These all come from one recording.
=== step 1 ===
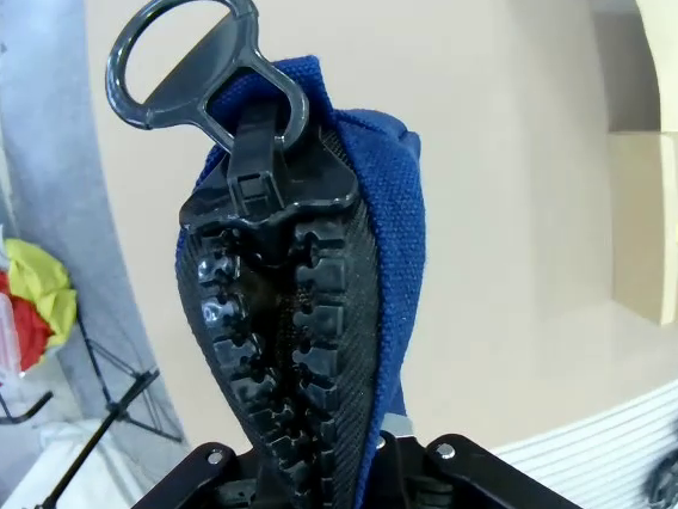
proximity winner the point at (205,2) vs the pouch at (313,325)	The pouch at (313,325)
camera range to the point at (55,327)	119.2 cm
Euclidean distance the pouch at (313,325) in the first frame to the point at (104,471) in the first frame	166.8 cm
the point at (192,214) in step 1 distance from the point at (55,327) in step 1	145.4 cm
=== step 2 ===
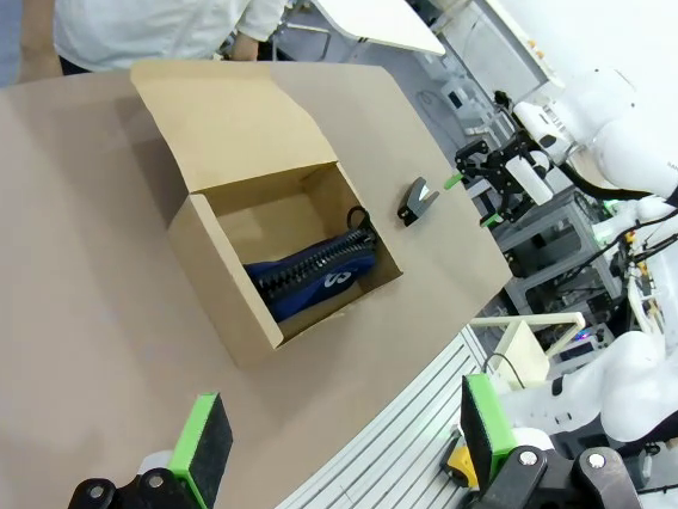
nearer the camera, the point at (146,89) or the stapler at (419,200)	The point at (146,89)
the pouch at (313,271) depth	45.2 cm
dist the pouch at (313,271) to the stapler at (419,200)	39.2 cm
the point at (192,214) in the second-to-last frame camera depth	7.6 cm
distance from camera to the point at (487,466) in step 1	9.1 cm
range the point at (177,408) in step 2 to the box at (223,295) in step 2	12.7 cm
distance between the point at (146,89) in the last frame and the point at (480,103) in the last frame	373.7 cm
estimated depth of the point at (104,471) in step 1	128.1 cm
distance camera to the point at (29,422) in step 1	146.0 cm
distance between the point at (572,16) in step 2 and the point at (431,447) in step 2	379.2 cm
